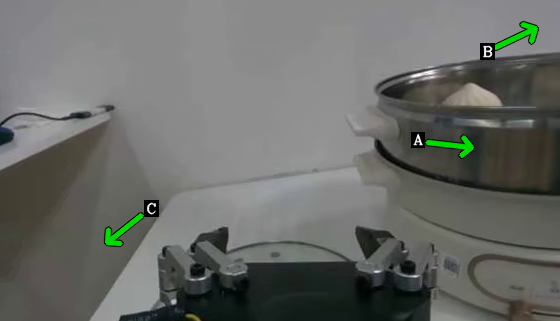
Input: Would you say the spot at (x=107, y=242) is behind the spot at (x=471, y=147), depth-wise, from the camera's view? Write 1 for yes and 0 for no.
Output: 1
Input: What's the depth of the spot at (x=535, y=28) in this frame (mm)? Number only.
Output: 615
